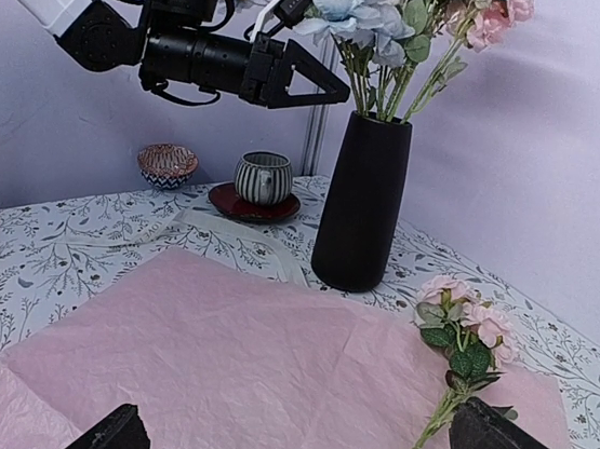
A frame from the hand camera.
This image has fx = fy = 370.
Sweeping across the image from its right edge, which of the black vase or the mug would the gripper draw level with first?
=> the black vase
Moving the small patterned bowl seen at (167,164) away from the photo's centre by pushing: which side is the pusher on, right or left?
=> right
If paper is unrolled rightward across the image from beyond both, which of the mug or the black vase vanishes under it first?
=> the mug
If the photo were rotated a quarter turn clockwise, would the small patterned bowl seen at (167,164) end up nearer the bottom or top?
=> top
